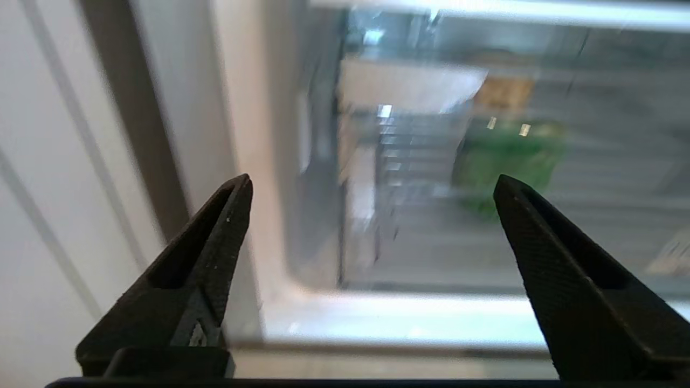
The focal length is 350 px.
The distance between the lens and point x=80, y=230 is twenty centimetres.
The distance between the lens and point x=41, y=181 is eighteen centimetres.
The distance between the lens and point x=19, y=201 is nineteen centimetres.
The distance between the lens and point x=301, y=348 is twenty-three centimetres.
